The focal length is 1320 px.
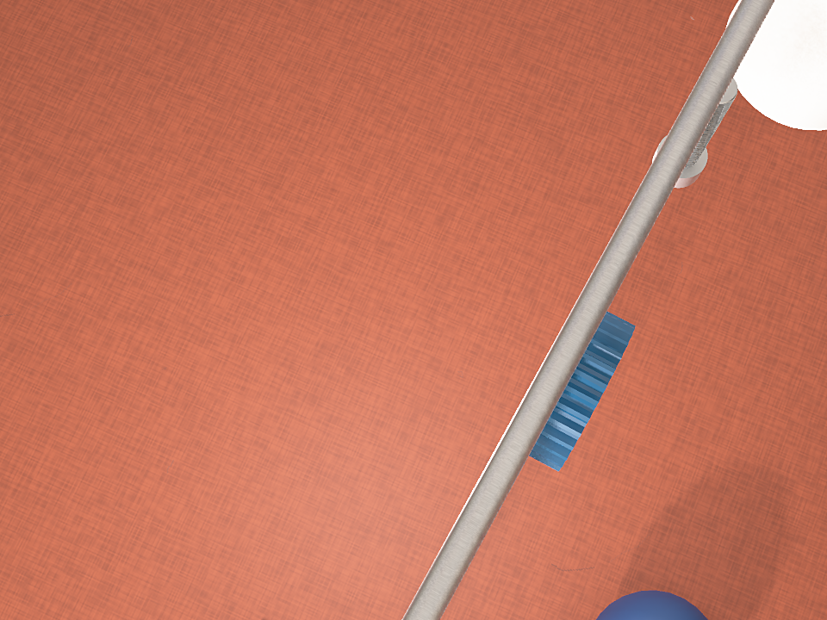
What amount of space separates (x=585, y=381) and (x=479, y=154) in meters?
0.474

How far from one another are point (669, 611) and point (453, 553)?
1.265 feet

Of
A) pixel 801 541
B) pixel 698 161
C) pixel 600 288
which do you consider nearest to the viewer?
pixel 600 288

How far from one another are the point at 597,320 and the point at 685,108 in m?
0.069

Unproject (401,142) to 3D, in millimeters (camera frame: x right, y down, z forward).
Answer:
(-8, -106, 831)

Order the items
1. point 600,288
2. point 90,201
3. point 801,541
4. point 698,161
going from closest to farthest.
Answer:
point 600,288, point 698,161, point 801,541, point 90,201

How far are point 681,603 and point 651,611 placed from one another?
0.070ft

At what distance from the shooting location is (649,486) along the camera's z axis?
30.55 inches

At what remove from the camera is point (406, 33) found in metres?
0.851

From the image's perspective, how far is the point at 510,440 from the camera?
351 mm

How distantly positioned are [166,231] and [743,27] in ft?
1.634

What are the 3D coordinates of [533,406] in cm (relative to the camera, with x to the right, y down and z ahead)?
(3.2, 2.6, 35.3)

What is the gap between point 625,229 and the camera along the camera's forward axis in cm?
36.7

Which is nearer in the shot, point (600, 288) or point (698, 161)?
point (600, 288)

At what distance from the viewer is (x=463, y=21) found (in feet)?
2.799

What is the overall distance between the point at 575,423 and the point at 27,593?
485 millimetres

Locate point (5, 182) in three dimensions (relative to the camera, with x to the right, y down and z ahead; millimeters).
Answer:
(-254, -79, 820)

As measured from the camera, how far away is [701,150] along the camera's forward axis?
46.9 centimetres

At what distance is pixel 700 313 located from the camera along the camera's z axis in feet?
2.638

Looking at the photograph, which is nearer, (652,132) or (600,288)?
(600,288)

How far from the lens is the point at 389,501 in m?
0.772

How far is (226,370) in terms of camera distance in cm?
79.1

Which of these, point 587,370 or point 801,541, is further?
point 801,541
